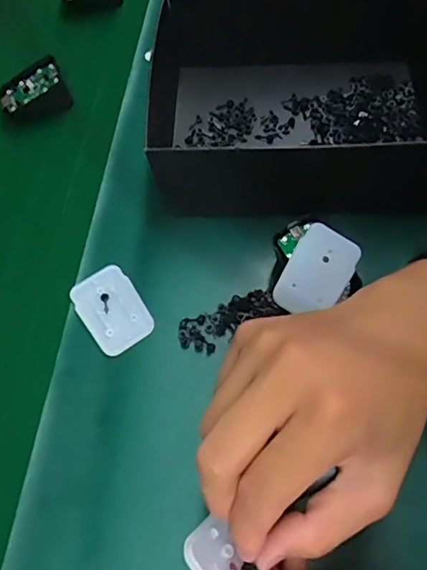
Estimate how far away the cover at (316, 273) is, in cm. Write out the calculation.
Endpoints: (316, 222), (316, 310)
Physical size: about 6.3 cm
Apparent size = 310 - 222 = 88 px
Focal length: about 510 px
Distance from the camera = focal length * physical size / apparent size = 510 * 6.3 / 88 = 36.5 cm
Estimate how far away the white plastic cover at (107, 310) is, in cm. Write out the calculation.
Endpoints: (89, 276), (134, 345)
Physical size: about 6.4 cm
Apparent size = sqrt((134 - 89)^2 + (345 - 276)^2) = 82 px
Distance from the camera = focal length * physical size / apparent size = 510 * 6.4 / 82 = 39.8 cm
